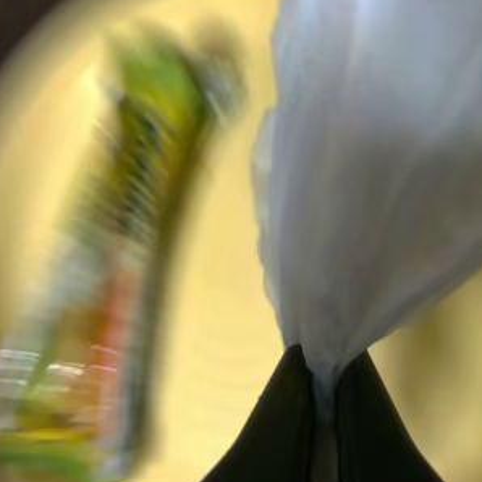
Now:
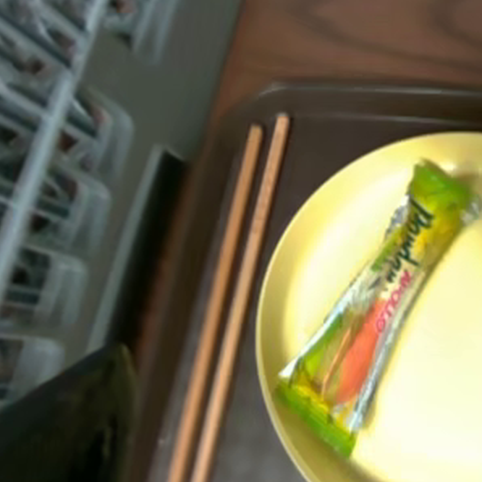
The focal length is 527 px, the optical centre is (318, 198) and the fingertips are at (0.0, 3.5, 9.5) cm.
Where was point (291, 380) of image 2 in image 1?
[16, 430]
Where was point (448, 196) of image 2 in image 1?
[180, 81]
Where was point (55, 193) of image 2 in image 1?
out of view
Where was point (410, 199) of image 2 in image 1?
[122, 103]
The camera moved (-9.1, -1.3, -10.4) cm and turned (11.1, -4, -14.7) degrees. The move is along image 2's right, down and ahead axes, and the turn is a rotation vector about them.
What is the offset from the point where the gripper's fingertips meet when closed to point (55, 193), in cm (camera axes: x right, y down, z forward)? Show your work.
Match in image 1: out of view, so can't triangulate
Depth by eye ≈ 24.8 cm
Right of the camera = (x - centre x) * depth / focal length = (55 - 318) * 24.8 / 527 = -12.4 cm
Down from the camera = (y - centre y) * depth / focal length = (193 - 198) * 24.8 / 527 = -0.2 cm
From the fingertips = (right, down, depth) - fingertips = (-12.4, -0.2, 24.8) - (0.0, 3.5, 9.5) = (-12.4, -3.7, 15.3) cm
Is that point where the fingertips would close? no
